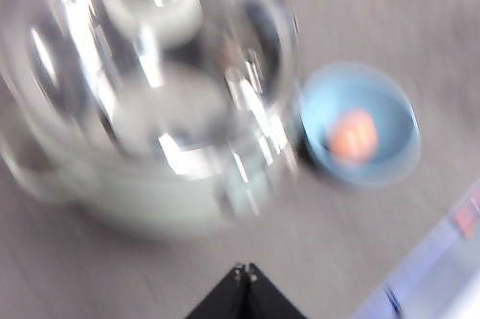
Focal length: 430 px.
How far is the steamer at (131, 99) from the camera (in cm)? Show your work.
True size ≈ 21.6 cm
Endpoints: (14, 99), (296, 99)
Size in the image = 296 − 14 = 282 px
Distance = focal length × true size / size in the image = 430 × 21.6 / 282 = 32.9 cm
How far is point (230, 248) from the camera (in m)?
0.43
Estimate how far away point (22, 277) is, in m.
0.40
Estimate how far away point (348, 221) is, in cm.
45.3
